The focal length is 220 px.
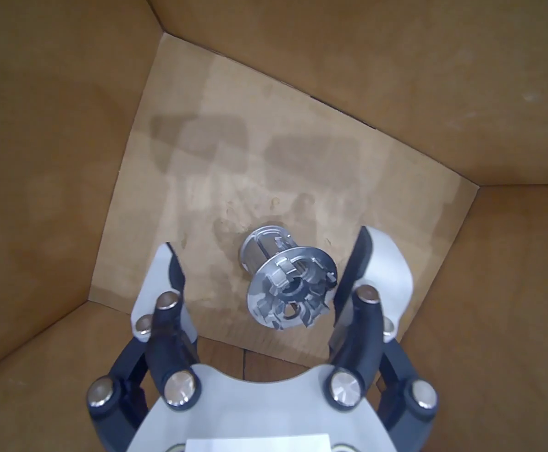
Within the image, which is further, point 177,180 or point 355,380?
point 177,180

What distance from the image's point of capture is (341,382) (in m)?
0.062

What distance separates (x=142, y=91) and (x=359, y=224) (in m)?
0.212

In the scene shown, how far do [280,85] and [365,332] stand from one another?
0.181 m

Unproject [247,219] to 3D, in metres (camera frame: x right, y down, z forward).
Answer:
(-0.024, -0.004, 0.195)

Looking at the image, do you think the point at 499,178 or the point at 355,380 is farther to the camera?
the point at 499,178

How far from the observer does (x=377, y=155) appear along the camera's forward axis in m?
0.193

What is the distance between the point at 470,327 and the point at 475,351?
0.018m

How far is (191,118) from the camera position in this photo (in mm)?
174

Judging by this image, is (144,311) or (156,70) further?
(156,70)

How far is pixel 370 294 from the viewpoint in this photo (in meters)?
0.079

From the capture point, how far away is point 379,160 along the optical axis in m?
0.194

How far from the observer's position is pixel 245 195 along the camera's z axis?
191mm

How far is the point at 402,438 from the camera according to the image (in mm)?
63

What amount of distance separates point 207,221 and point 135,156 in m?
0.079

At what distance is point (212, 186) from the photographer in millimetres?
187

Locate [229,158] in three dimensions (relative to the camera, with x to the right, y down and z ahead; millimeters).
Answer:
(-38, -55, 183)
